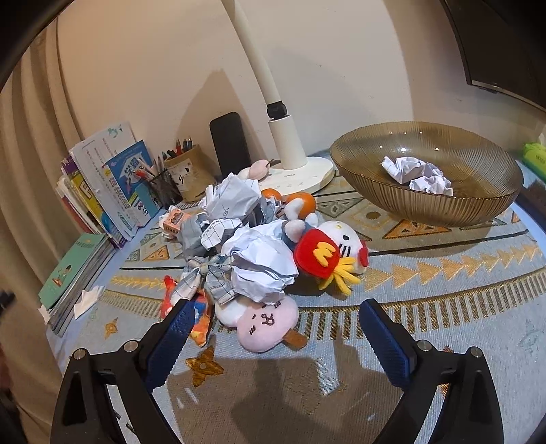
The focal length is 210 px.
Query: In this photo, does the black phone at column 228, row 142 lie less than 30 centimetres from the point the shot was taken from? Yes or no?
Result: No
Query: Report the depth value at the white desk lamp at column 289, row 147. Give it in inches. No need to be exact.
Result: ~14 inches
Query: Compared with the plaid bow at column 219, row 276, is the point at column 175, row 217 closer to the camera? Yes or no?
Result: No
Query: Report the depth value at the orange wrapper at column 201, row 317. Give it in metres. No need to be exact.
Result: ~0.18 metres
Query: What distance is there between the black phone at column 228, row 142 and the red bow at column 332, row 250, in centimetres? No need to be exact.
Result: ~37 centimetres
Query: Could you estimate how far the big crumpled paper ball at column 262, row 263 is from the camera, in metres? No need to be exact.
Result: ~0.14 metres
